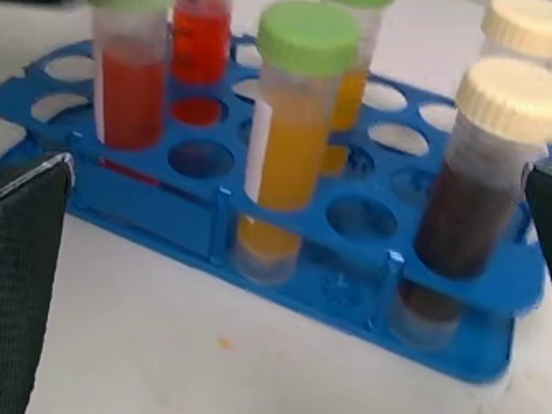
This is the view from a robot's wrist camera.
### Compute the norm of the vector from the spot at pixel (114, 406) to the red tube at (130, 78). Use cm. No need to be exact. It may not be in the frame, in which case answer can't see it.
12

